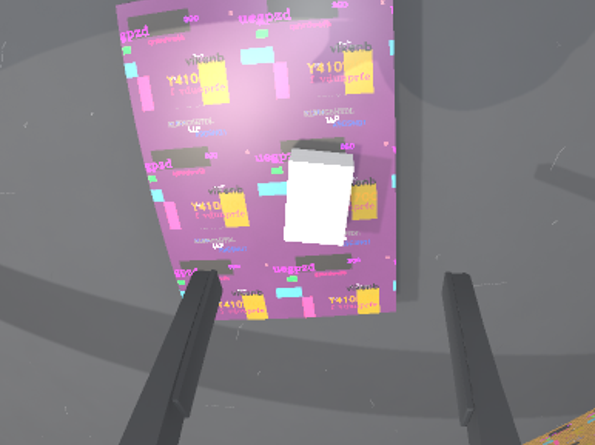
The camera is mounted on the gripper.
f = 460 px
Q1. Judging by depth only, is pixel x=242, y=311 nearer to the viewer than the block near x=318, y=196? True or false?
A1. False.

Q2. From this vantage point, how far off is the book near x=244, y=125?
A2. 21.9 cm.

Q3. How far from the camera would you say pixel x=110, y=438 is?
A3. 40.7 cm.

